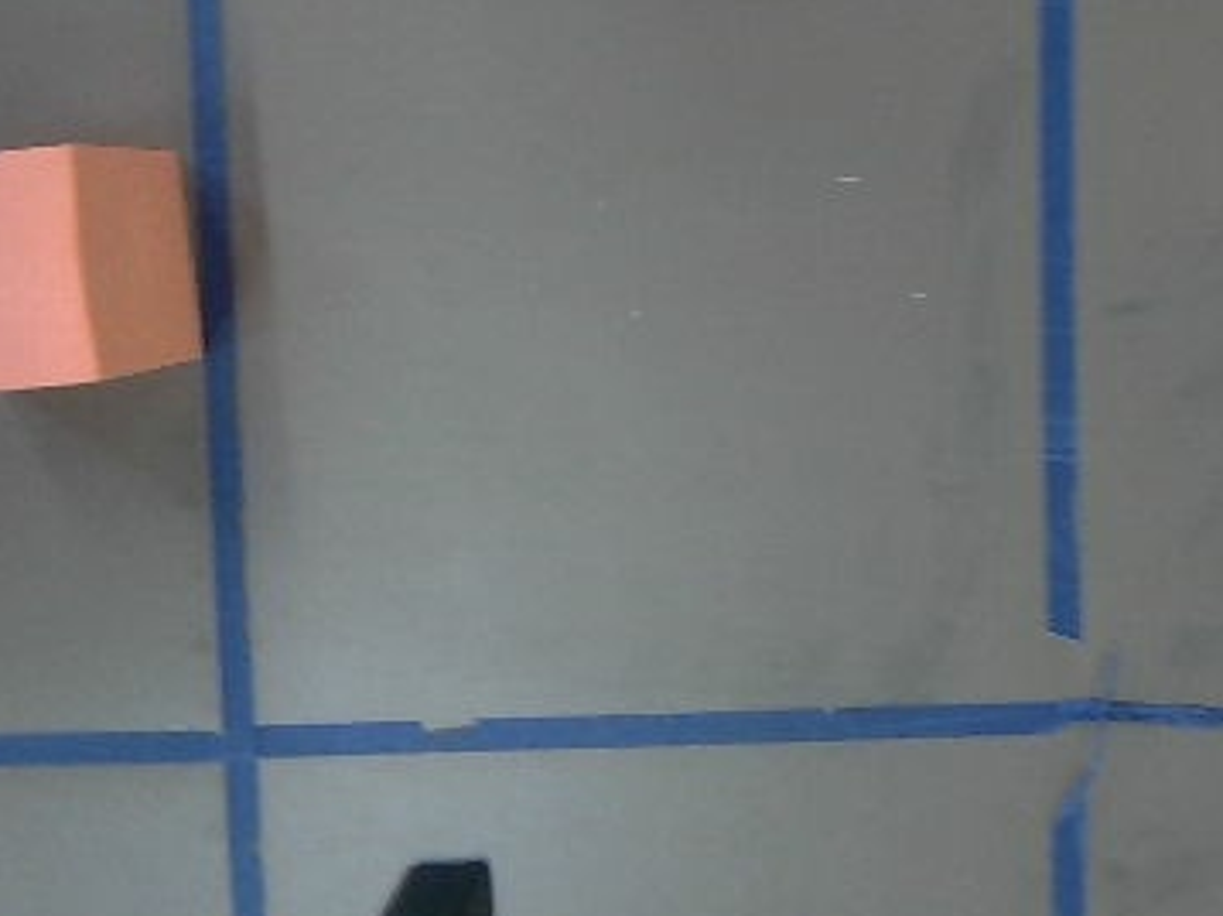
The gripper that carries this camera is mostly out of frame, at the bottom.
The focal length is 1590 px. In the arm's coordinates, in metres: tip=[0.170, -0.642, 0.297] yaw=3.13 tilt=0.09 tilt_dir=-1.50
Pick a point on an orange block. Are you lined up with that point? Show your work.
Orange block: pixel (11, 268)
Spot straight below the gripper: (911, 502)
Offset right in the image ≈ -0.226 m
Offset up in the image ≈ 0.071 m
Image right, in the arm's axes = (cos(yaw), sin(yaw)) = (cos(3.13), sin(3.13)) = (-1.000, 0.012)
Image up, in the arm's axes = (-sin(yaw), cos(yaw)) = (-0.012, -1.000)
Move = offset right × image right + offset up × image up = -0.226 × (-1.000, 0.012) + 0.071 × (-0.012, -1.000) = (0.225, -0.074) m
New position = tip + move = (0.170, -0.642) + (0.225, -0.074) = (0.395, -0.716) m
Length of the move = √(0.225² + (-0.074)²) = 0.237 m
Lined up (within 0.02 m)? 0.237 ≥ 0.02, so no
